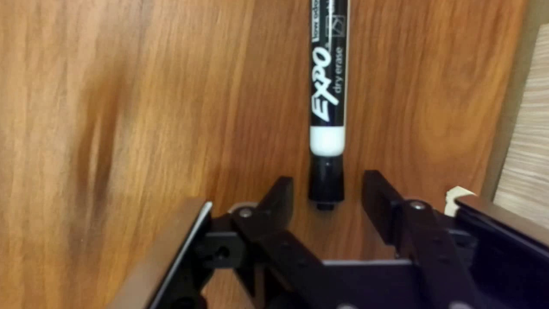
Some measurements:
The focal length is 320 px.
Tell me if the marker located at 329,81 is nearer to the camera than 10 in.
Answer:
Yes.
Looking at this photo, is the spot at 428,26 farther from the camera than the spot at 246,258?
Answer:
Yes.
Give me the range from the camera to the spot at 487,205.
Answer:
4.8 in.
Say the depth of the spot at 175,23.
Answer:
5.5 in.
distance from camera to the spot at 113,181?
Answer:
5.7 in.
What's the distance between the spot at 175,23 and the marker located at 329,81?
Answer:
2.9 in.
